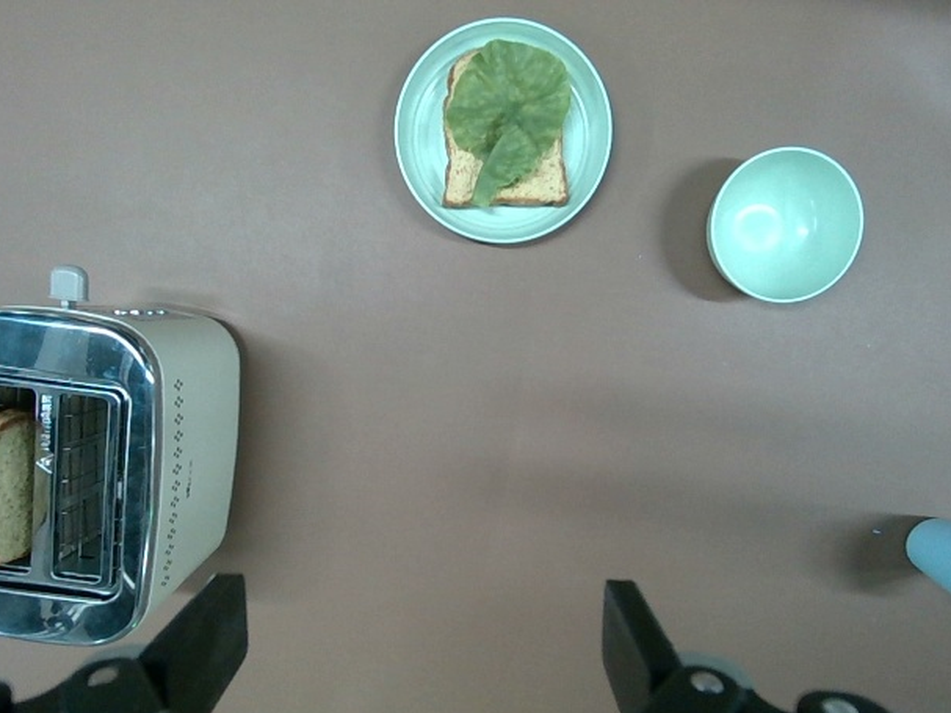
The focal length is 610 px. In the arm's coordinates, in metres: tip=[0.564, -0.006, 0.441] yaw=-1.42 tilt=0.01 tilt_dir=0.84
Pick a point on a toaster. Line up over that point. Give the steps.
Toaster: pixel (130, 390)
Spot straight below the gripper: (456, 408)
Gap right in the image ≈ -0.227 m
Gap up in the image ≈ 0.038 m
Image right, in the arm's axes = (cos(yaw), sin(yaw)) = (cos(-1.42), sin(-1.42)) = (0.150, -0.989)
Image up, in the arm's axes = (-sin(yaw), cos(yaw)) = (0.989, 0.150)
Move = gap right × image right + gap up × image up = -0.227 × (0.150, -0.989) + 0.038 × (0.989, 0.150) = (0.004, 0.230) m
Goal = tip + move = (0.564, -0.006) + (0.004, 0.230) = (0.568, 0.224) m
Distance to move = √(0.004² + 0.230²) = 0.230 m
Lined up already (within 0.02 m)? 0.230 ≥ 0.02, so no
